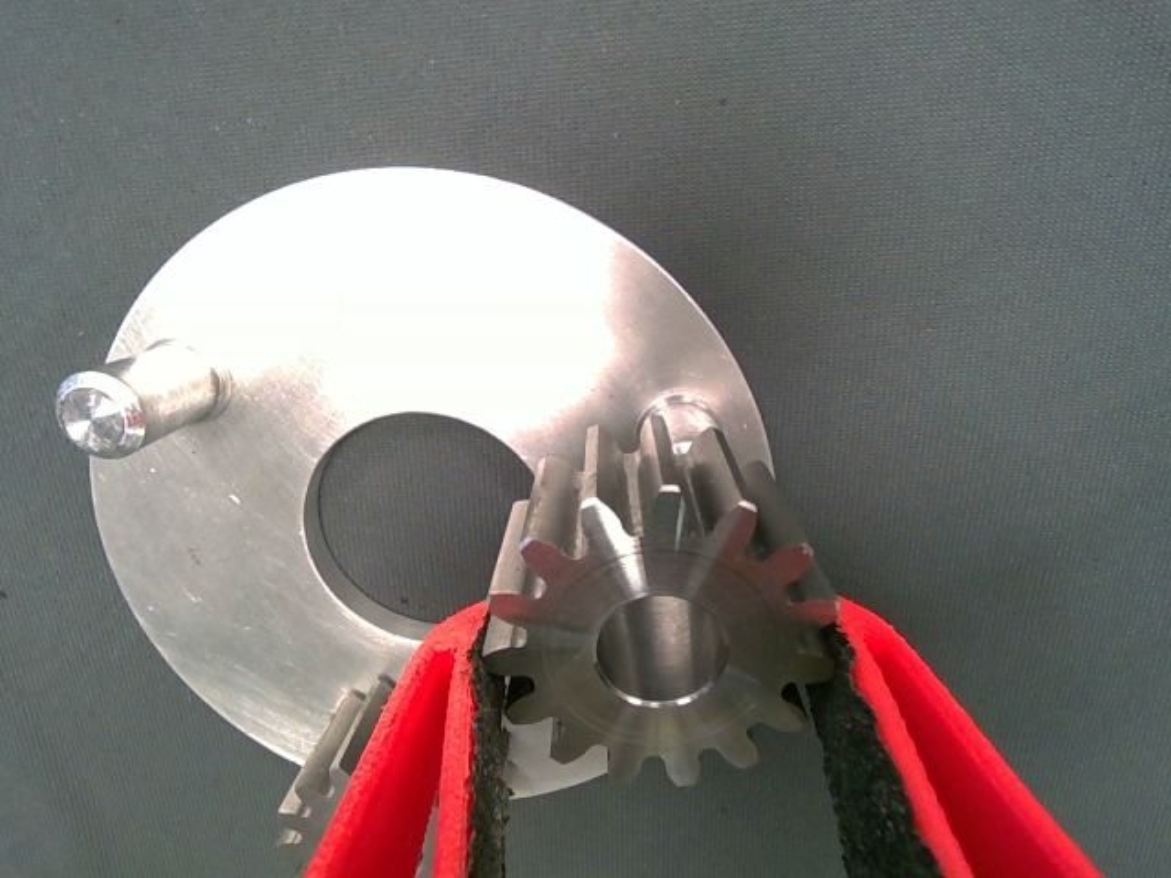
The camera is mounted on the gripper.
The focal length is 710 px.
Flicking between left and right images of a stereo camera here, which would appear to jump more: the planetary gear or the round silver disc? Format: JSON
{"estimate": "the planetary gear"}
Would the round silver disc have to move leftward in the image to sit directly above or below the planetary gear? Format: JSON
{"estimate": "no"}
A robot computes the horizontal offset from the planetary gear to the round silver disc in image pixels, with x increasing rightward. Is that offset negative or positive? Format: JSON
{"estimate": "negative"}
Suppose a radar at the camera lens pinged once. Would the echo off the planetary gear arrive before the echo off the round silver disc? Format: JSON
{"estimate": "yes"}
